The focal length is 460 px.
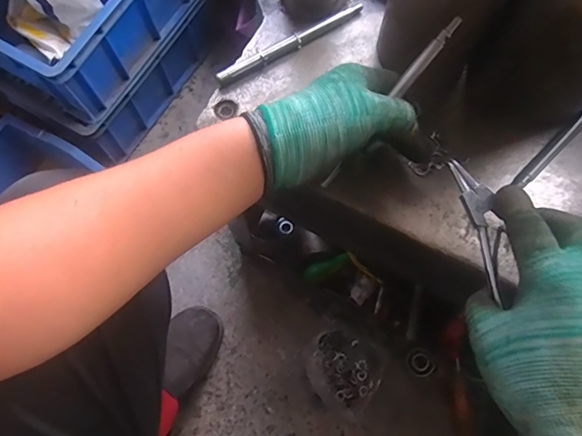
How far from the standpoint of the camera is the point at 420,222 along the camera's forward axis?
39.8 cm

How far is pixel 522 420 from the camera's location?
26.2 centimetres

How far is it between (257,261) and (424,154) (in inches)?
19.45

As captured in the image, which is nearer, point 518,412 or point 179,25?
point 518,412

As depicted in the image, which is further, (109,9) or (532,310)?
(109,9)

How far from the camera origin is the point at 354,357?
2.461 ft

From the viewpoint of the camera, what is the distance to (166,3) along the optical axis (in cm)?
77.3

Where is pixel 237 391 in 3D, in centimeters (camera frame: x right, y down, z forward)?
(-9.1, 29.3, 76.9)

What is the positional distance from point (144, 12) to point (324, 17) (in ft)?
1.337

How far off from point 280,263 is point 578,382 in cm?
60.0

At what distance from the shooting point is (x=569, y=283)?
0.863 ft

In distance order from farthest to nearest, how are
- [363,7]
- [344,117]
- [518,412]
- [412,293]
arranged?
[412,293], [363,7], [344,117], [518,412]

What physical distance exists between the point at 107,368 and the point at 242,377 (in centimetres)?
40.1

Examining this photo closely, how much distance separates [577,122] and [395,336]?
47.2cm

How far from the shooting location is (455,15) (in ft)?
1.137

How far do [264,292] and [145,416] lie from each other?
0.401 metres

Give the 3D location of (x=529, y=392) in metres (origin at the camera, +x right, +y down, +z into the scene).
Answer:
(0.136, 0.100, 0.260)

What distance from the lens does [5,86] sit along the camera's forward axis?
81.4 cm

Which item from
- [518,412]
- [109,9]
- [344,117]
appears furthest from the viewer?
[109,9]

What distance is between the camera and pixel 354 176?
397 millimetres

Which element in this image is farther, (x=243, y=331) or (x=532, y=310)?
(x=243, y=331)

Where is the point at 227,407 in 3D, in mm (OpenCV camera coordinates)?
(-107, 316, 760)

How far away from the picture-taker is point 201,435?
74.5cm
